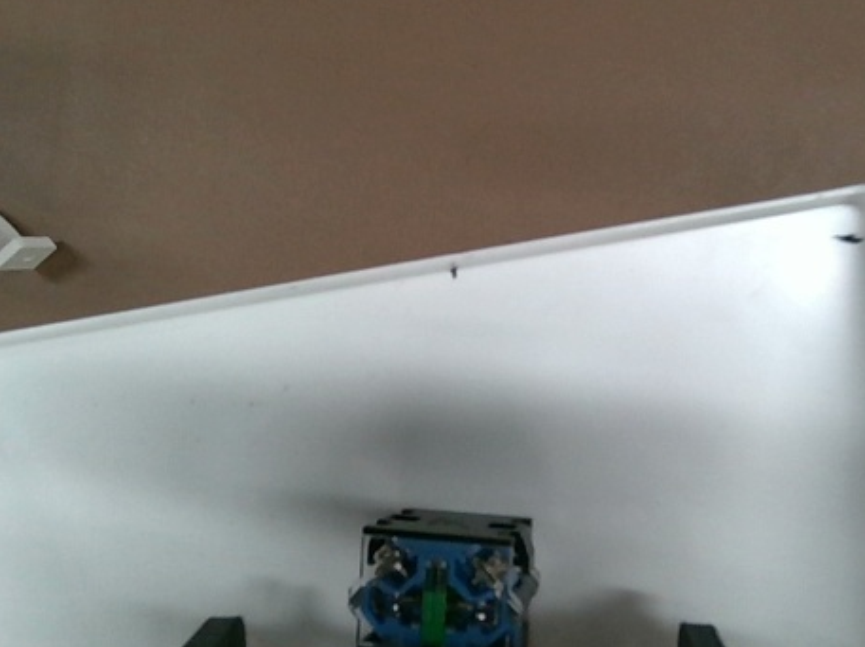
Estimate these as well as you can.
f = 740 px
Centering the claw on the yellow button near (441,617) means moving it 0.2 inches to the left and 0.4 inches up.
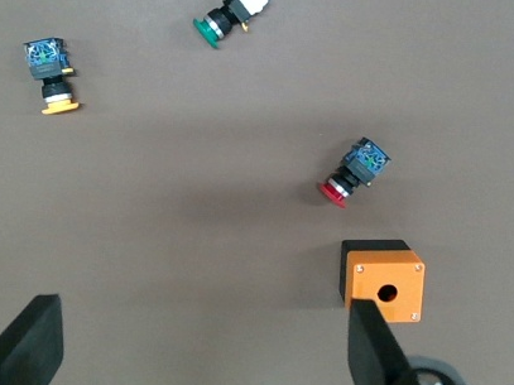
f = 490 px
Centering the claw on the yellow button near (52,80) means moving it 7.3 inches to the left and 2.8 inches up.
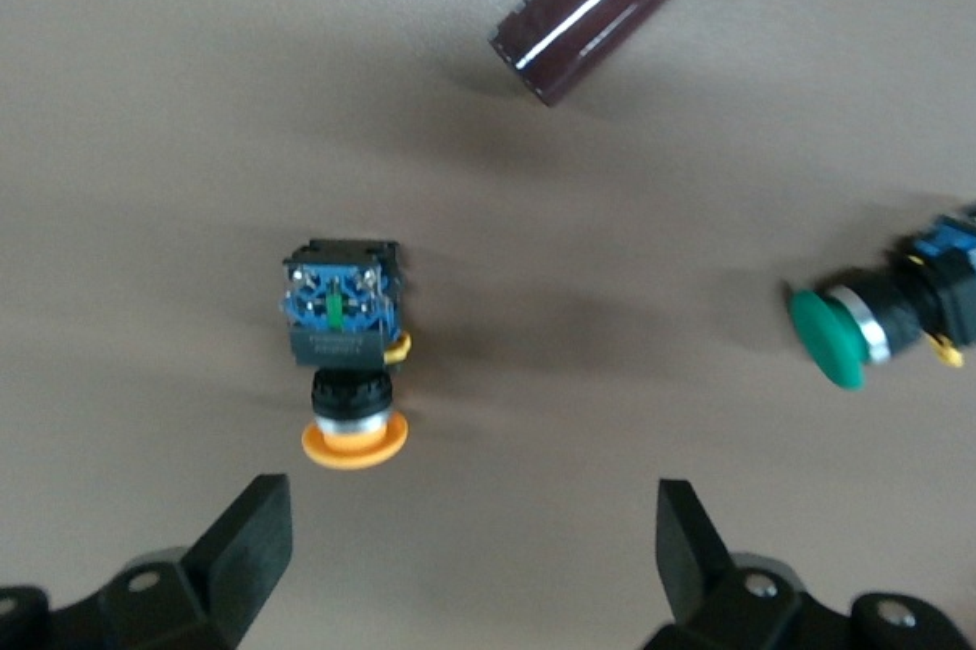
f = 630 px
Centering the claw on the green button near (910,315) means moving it 5.6 inches to the right and 1.5 inches up.
